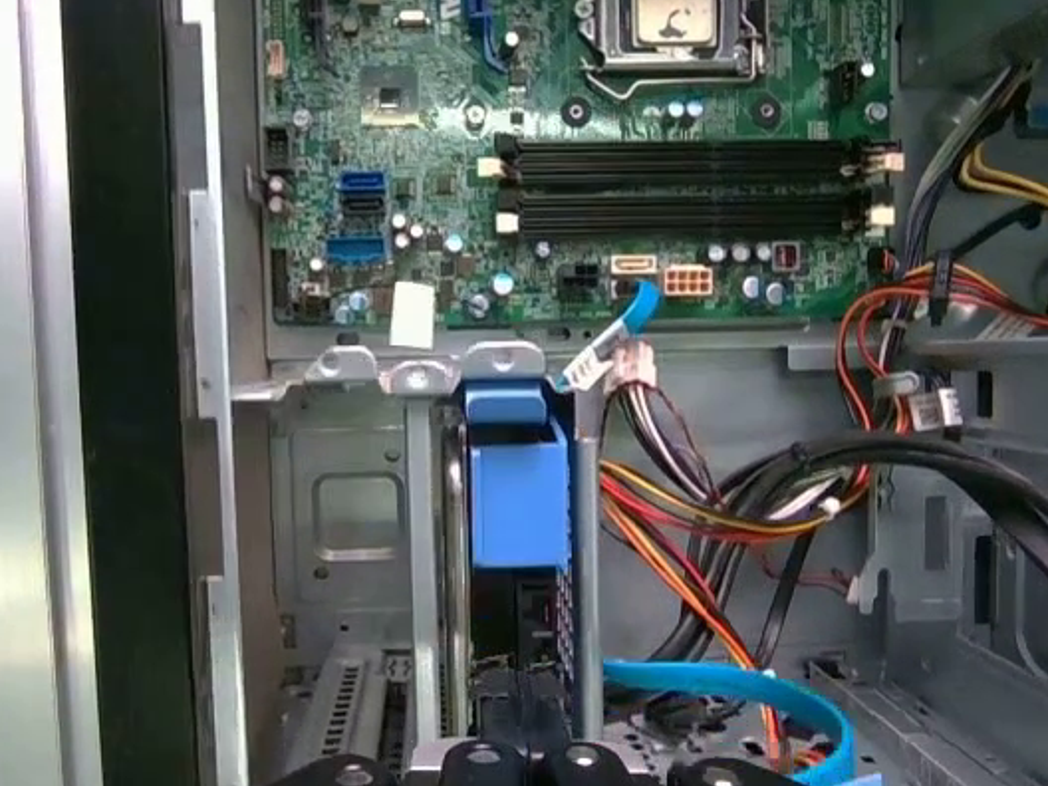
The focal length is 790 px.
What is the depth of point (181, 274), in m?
0.151
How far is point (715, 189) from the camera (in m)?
0.302
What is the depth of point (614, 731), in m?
0.267
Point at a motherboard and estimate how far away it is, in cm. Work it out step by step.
Position in the image: (532, 116)
Edges: (264, 122), (888, 122)
Size in the image = 888 - 264 = 624 px
Physical size ~ 24.3 cm
Depth = focal length * physical size / size in the image = 790 * 24.3 / 624 = 30.8 cm
